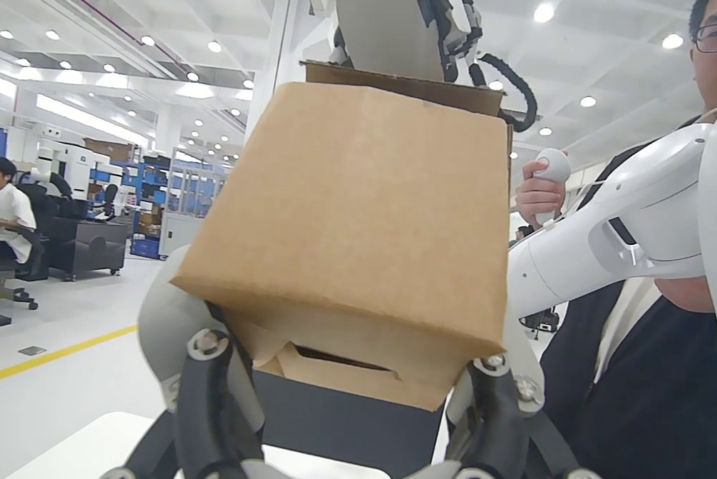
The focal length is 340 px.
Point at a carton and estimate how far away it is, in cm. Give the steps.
Pixel: (355, 237)
Edge pixels: (210, 210), (506, 257)
Size in the image = √((506 - 210)² + (257 - 210)²) = 300 px
Physical size ≈ 8.0 cm
Distance from the camera = focal length · physical size / size in the image = 340 · 8.0 / 300 = 9.1 cm
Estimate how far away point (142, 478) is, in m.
0.07
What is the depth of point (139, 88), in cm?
568.9
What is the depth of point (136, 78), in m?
5.67
